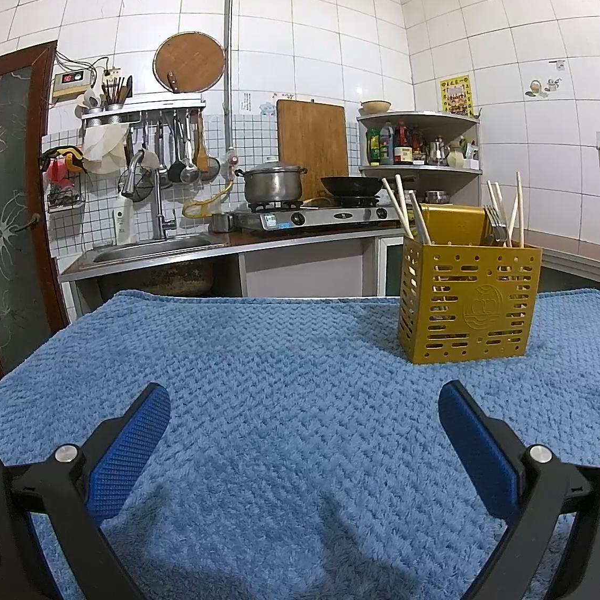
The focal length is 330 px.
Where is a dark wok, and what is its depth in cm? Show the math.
Position in the image: (342, 187)
Endpoints: (324, 186), (382, 186)
Size in pixels = 382 - 324 = 58 px
Real size: about 27.2 cm
Distance = focal length * real size / size in pixels = 330 * 27.2 / 58 = 154.8 cm
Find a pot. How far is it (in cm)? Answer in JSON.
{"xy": [271, 182], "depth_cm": 125.8}
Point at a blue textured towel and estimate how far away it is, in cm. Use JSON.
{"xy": [303, 502], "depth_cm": 17.6}
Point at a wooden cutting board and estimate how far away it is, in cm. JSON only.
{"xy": [312, 130], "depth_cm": 165.4}
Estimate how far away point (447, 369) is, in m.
0.313
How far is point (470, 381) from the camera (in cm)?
28.9
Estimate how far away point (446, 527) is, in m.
0.144
